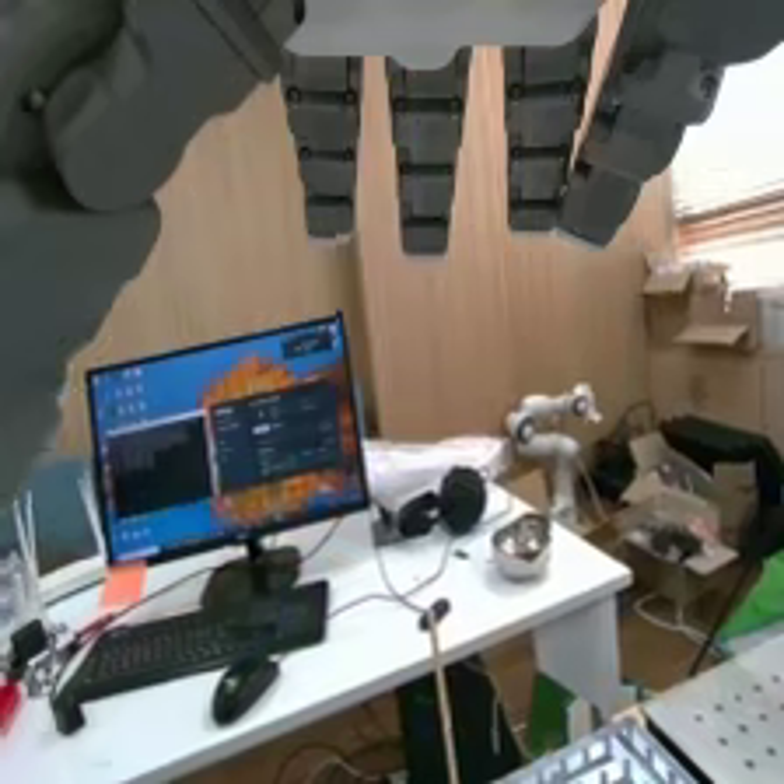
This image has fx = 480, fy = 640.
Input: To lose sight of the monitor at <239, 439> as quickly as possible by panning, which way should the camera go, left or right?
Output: right
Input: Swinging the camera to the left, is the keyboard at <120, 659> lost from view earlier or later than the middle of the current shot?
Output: later
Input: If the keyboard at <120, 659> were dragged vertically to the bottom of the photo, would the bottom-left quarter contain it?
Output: yes
